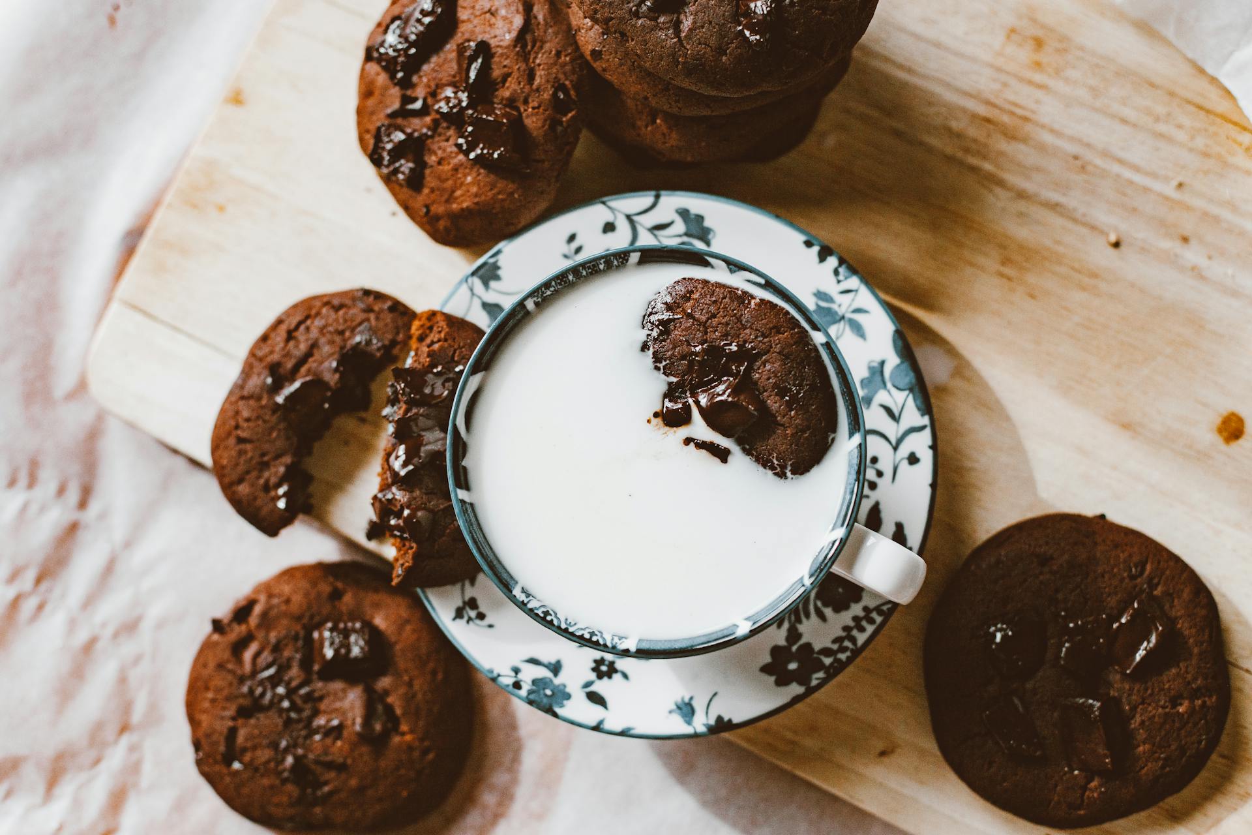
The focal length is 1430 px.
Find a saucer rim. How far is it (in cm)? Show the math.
Pixel: (921, 392)
Edges: (684, 189), (725, 730)
Size in pixels = sqrt((725 - 684)**2 + (730 - 189)**2) = 543 px
Physical size ~ 14.8 cm
Depth = focal length * physical size / size in pixels = 1430 * 14.8 / 543 = 39.0 cm
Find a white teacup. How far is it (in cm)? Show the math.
Pixel: (643, 479)
Edges: (475, 358), (907, 603)
Size in pixels = sqrt((907 - 475)**2 + (603 - 358)**2) = 497 px
Physical size ~ 12.0 cm
Depth = focal length * physical size / size in pixels = 1430 * 12.0 / 497 = 34.5 cm
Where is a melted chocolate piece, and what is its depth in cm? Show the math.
Pixel: (1138, 633)
Edges: (1118, 668), (1156, 599)
Size in pixels = sqrt((1156 - 1118)**2 + (668 - 599)**2) = 79 px
Physical size ~ 2.2 cm
Depth = focal length * physical size / size in pixels = 1430 * 2.2 / 79 = 39.8 cm
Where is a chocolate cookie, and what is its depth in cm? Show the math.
Pixel: (423, 456)
Edges: (418, 586), (431, 310)
Size in pixels = sqrt((431 - 418)**2 + (586 - 310)**2) = 276 px
Physical size ~ 7.5 cm
Depth = focal length * physical size / size in pixels = 1430 * 7.5 / 276 = 38.9 cm
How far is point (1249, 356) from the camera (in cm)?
40.6
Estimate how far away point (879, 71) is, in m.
0.417
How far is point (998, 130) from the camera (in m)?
0.414
